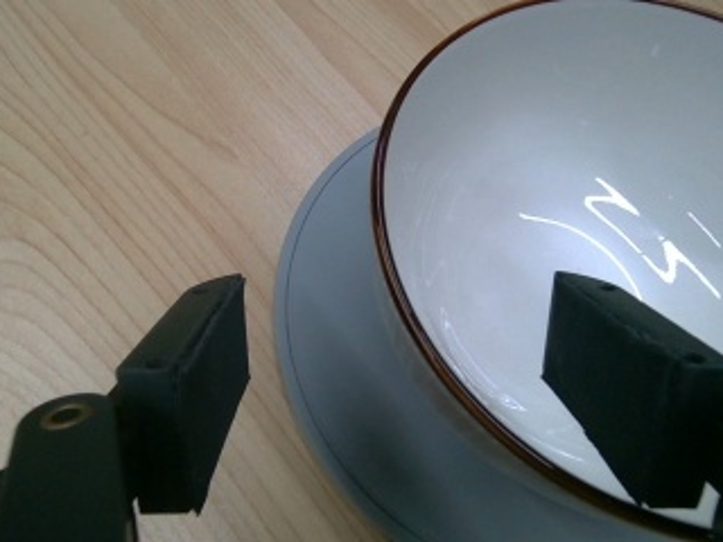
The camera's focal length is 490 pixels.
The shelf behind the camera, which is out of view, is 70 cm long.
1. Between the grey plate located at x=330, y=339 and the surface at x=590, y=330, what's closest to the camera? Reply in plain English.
Going with the surface at x=590, y=330.
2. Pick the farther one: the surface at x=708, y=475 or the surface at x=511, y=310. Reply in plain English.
It's the surface at x=511, y=310.
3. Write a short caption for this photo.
Gripper above a brown-rimmed bowl
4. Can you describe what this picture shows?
Two black gripper fingers reach towards a glossy whitish bowl with a brown rim, which sits on a round grey plate or mat on a wood-grain surface.
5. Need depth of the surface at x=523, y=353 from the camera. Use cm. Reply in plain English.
Roughly 14.7 cm from the viewpoint.
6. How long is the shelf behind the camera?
The shelf behind the camera is 70 cm long.
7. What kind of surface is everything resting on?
Everything is resting on a light surface with a wood-grain pattern.
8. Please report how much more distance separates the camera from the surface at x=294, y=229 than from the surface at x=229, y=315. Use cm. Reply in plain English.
7.2 cm more distance.
